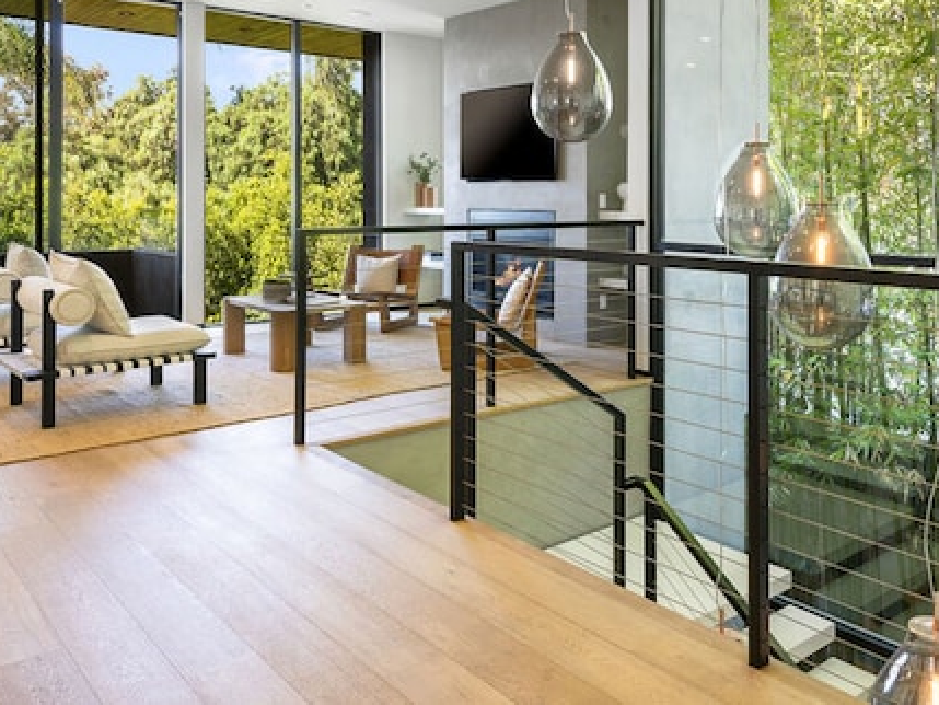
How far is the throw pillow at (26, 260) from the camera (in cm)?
560.2
